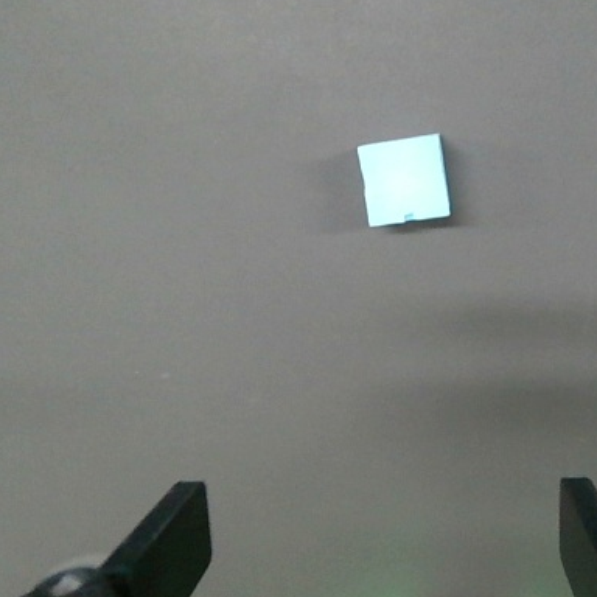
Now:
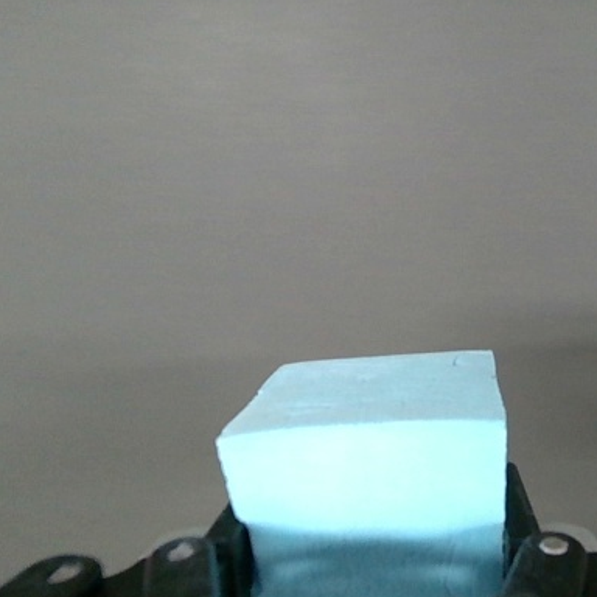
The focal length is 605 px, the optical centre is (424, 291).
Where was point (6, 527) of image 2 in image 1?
[353, 336]
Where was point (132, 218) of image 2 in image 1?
[506, 77]
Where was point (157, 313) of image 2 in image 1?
[514, 158]
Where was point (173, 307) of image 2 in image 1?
[528, 154]
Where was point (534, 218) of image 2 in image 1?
out of view
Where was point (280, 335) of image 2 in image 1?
out of view
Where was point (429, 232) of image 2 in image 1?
out of view
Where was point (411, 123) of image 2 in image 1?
out of view
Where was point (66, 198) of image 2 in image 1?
[452, 57]
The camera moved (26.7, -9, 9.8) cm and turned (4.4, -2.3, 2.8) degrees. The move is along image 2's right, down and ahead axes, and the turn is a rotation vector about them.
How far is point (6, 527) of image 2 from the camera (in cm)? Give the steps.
Match in image 1: (353, 336)
Lens distortion: small
Corrected for the turn = (353, 336) rotated by (-4.4, 2.3, -2.8) degrees = (380, 386)
Shift in x = 380 - 6 = 374 px
Pixels from centre = 380 - 424 = -44 px
Depth = (focal length × move right - pixels from centre × move ahead) / shift = (605 × 26.7 - (-44) × 9.8) / 374 = (16153.5 - (-431.2)) / 374 = 16584.7 / 374 = 44.3 cm
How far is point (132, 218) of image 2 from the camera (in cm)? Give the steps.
Match in image 1: (506, 77)
Lens distortion: small
Corrected for the turn = (506, 77) rotated by (-4.4, 2.3, -2.8) degrees = (519, 123)
Shift in x = 519 - 132 = 387 px
Pixels from centre = 519 - 424 = 95 px
Depth = (focal length × move right - pixels from centre × move ahead) / shift = (605 × 26.7 - 95 × 9.8) / 387 = (16153.5 - 931) / 387 = 15222.5 / 387 = 39.3 cm
